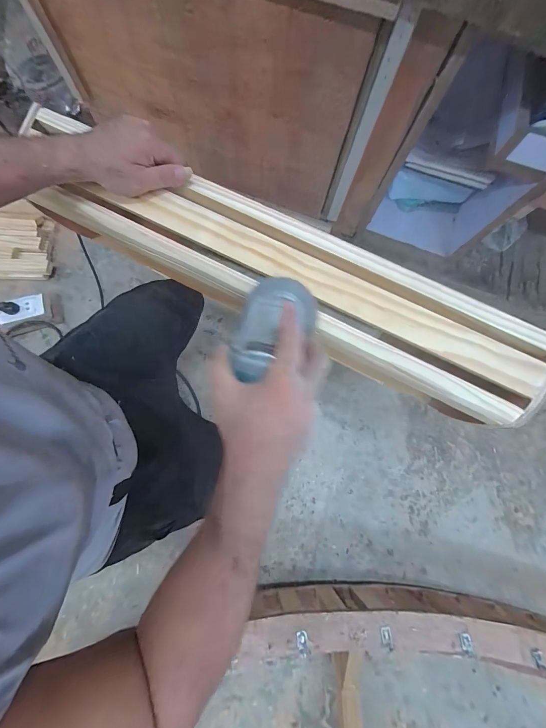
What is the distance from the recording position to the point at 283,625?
621mm

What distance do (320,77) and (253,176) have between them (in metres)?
0.240

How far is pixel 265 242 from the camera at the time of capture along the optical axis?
335 millimetres

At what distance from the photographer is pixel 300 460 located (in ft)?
2.763

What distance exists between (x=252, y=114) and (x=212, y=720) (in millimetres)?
1257

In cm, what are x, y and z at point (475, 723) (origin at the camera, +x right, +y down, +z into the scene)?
(46.8, 81.8, 76.1)

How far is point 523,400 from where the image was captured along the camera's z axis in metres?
0.329

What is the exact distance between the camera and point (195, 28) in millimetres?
344

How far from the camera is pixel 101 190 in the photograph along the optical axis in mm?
331

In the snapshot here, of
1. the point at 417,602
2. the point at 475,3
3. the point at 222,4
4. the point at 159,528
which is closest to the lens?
the point at 475,3

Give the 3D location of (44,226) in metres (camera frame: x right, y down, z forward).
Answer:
(-0.730, -0.446, 0.861)

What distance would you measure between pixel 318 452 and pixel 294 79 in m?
0.812

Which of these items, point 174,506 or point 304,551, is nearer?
point 174,506

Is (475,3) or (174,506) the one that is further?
(174,506)

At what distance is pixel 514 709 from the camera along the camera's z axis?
76.0 cm

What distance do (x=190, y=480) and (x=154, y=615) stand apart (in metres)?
0.305

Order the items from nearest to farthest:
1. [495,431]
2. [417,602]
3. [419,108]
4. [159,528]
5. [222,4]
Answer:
[222,4] → [419,108] → [159,528] → [417,602] → [495,431]

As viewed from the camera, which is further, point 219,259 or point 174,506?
point 174,506

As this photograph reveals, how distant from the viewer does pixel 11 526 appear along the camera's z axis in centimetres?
19.7

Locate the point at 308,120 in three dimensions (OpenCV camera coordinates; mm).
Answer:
(58, -398, 422)

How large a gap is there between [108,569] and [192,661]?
2.165 ft

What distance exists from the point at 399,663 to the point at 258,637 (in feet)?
1.326

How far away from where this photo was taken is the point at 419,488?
0.840 metres
